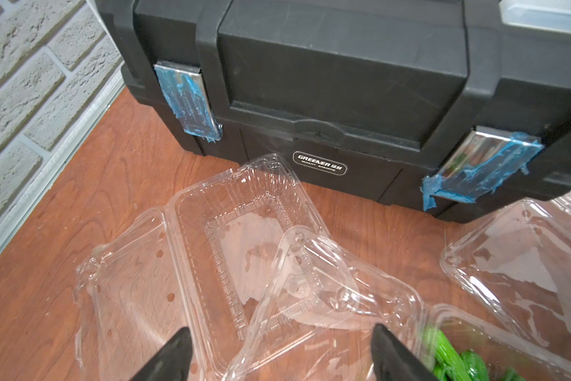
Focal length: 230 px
To grasp the lid near (316,303), the jaws have to slide right.
Along the tool axis, the lid near (316,303) sits beyond the tool tip by 10 cm.
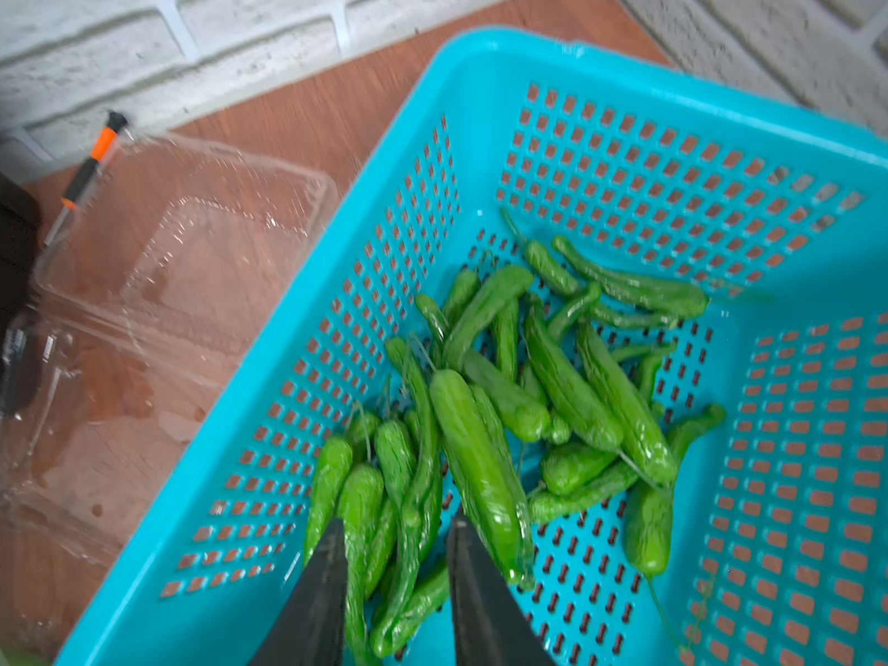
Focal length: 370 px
To grasp the teal basket near (637,87), the jaws have to slide right.
Along the tool axis, the teal basket near (637,87) sits beyond the tool tip by 15 cm.
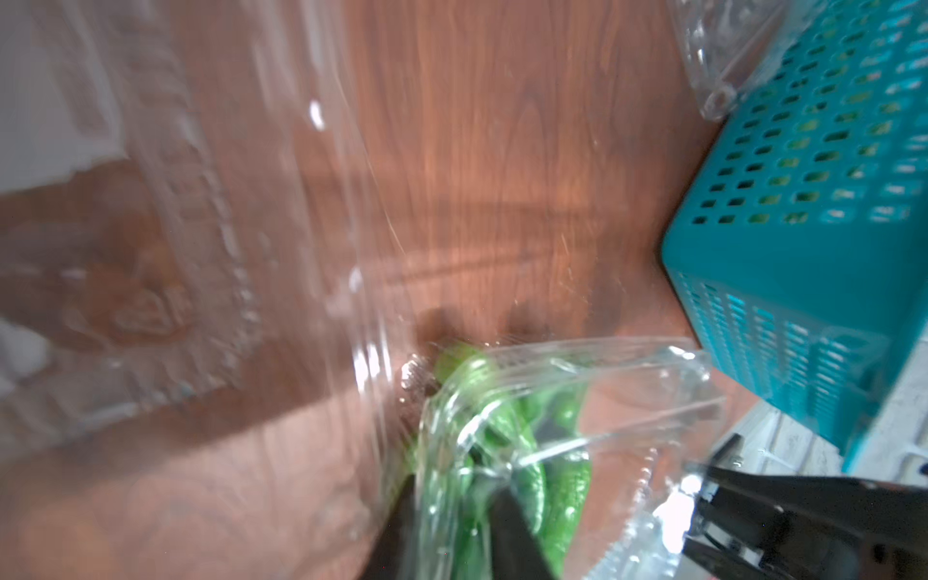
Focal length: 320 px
To grasp the teal basket near (804,251), the jaws have to slide right.
Along the tool axis, the teal basket near (804,251) sits beyond the tool tip by 8 cm.
